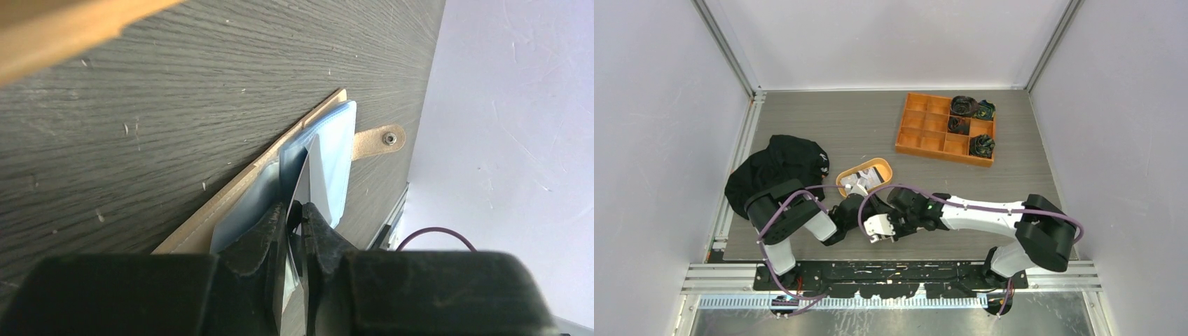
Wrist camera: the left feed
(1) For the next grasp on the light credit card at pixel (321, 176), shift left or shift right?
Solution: It's right for the light credit card at pixel (321, 176).
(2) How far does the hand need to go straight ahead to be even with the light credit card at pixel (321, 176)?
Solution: 2.8 centimetres from the fingertips.
